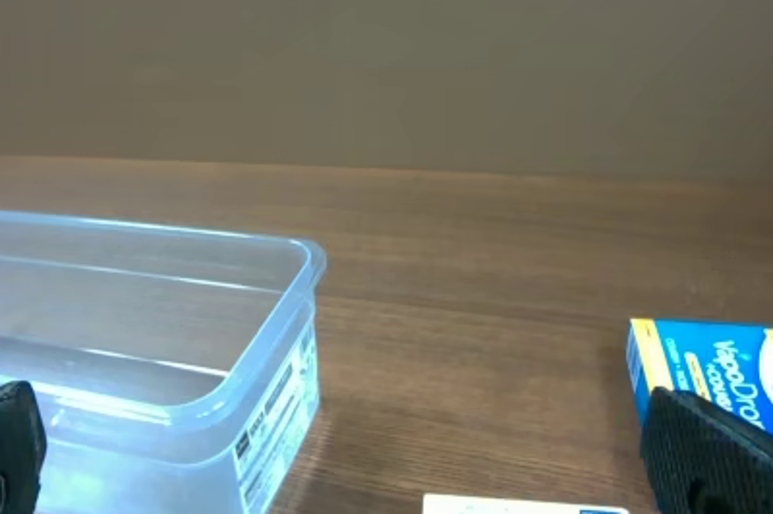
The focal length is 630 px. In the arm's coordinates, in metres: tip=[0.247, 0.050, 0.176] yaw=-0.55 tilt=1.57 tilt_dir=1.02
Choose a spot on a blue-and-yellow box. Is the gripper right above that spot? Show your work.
Blue-and-yellow box: at (733, 391)
Going straight down, the gripper lands: below the picture
Offset right in the picture ≈ 0.169 m
Offset up in the picture ≈ 0.161 m
Picture right, in the arm's axes = (cos(yaw), sin(yaw)) = (cos(-0.55), sin(-0.55)) = (0.853, -0.523)
Picture up, in the arm's axes = (-sin(yaw), cos(yaw)) = (0.523, 0.853)
Move = offset right · picture right + offset up · picture up = 0.169 · (0.853, -0.523) + 0.161 · (0.523, 0.853) = (0.228, 0.049) m
Goal = tip + move = (0.247, 0.050) + (0.228, 0.049) = (0.475, 0.099) m
Distance to move = √(0.228² + 0.049²) = 0.233 m
Lined up (within 0.02 m)? 0.233 ≥ 0.02, so no
